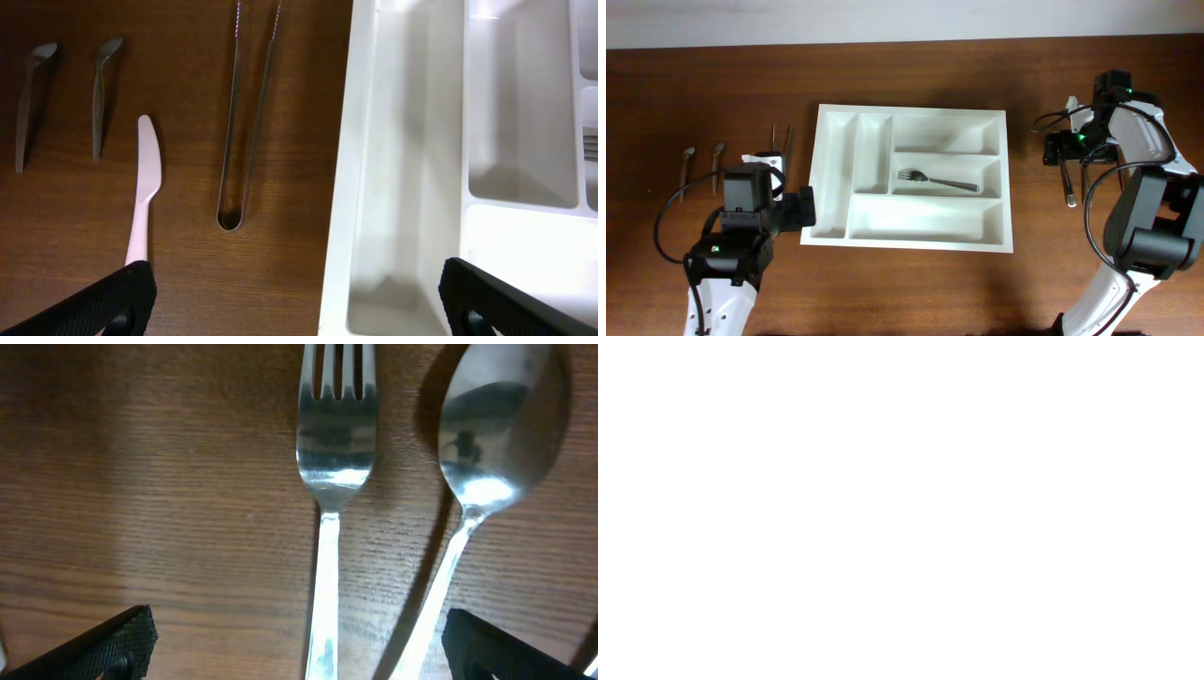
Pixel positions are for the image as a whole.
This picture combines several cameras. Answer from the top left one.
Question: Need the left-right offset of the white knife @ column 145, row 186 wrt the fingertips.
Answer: left: 13.9 centimetres

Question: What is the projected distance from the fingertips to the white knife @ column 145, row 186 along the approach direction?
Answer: 16.6 centimetres

